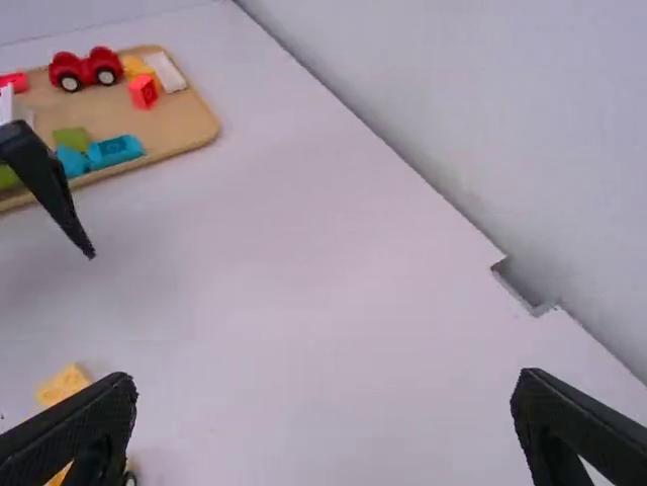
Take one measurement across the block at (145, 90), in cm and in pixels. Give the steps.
True size: about 3.2 cm
Edges: (131, 96), (154, 88)
Apparent size = sqrt((154 - 131)^2 + (96 - 88)^2) = 24 px
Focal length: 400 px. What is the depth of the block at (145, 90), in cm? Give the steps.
Distance = focal length * true size / apparent size = 400 * 3.2 / 24 = 53.3 cm
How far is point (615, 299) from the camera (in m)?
0.357
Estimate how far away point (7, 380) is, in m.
0.319
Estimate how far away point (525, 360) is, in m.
0.349
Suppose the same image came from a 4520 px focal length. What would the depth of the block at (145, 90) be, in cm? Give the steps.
Distance = focal length * true size / apparent size = 4520 * 3.2 / 24 = 602.7 cm
